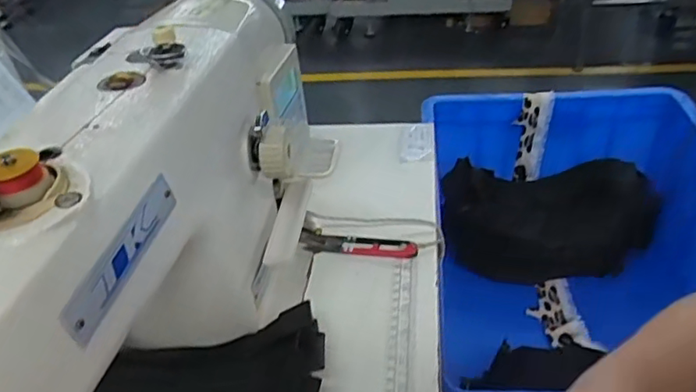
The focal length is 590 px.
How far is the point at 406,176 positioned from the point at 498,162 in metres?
0.31

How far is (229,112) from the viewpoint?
16.77 inches

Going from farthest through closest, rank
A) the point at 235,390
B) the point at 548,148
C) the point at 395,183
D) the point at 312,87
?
the point at 312,87, the point at 548,148, the point at 395,183, the point at 235,390

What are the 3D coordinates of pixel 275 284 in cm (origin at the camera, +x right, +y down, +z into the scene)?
(-6.3, 7.7, 51.0)

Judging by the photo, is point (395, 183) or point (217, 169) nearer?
point (217, 169)

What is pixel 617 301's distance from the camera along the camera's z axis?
776 mm

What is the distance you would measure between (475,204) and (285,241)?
369mm

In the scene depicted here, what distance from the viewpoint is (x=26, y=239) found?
24.0 cm

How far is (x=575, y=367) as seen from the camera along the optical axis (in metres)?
0.68

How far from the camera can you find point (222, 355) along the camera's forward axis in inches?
17.16

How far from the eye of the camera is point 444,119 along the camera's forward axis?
87.1 centimetres

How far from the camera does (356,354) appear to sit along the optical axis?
45.3cm

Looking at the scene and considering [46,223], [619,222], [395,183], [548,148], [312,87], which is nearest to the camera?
[46,223]

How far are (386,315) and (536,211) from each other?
42.4 centimetres

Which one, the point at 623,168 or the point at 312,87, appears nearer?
the point at 623,168

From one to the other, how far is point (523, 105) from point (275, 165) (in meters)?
0.55

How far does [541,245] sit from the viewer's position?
0.79 m

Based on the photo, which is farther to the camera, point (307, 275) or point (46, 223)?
point (307, 275)

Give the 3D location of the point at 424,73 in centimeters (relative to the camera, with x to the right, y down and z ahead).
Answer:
(37.2, -60.1, 286.4)

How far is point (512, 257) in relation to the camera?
804 millimetres

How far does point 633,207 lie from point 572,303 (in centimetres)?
15.7

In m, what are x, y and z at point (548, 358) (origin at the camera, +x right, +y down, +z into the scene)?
(0.235, 0.190, 0.685)

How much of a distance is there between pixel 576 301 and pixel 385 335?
425 millimetres
